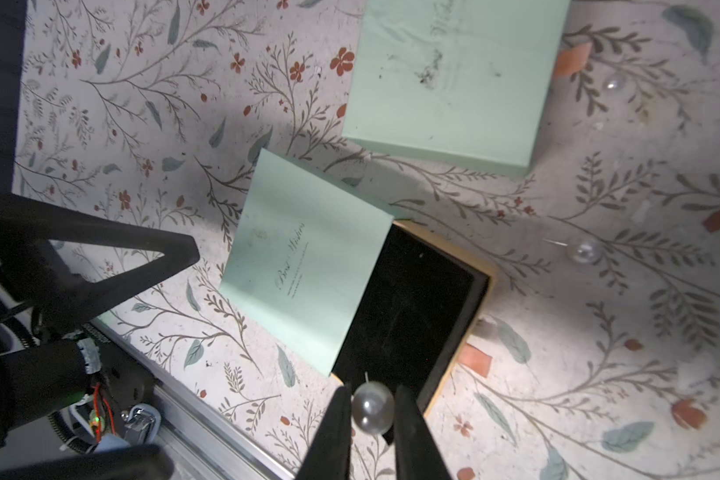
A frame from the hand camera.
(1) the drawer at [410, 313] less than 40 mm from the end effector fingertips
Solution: Nope
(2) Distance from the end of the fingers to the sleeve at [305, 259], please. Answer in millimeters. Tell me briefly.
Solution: About 90 mm from the sleeve at [305, 259].
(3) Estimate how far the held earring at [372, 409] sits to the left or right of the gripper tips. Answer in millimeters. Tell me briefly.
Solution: Should be 2 mm left.
